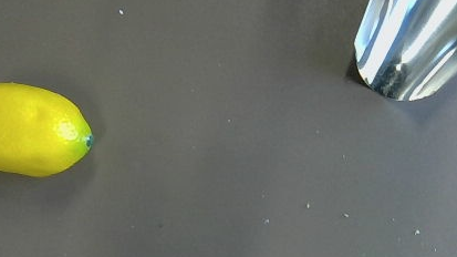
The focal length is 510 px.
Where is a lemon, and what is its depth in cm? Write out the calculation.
Pixel: (17, 129)
Opposite edges: (18, 173), (32, 86)
Apparent span = sqrt((32 - 18)**2 + (173 - 86)**2) = 88 px
True span ~ 6.0 cm
Distance from the camera = focal length * true span / apparent span = 510 * 6.0 / 88 = 34.8 cm
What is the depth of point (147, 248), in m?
0.381
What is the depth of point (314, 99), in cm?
38.7
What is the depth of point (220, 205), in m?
0.382
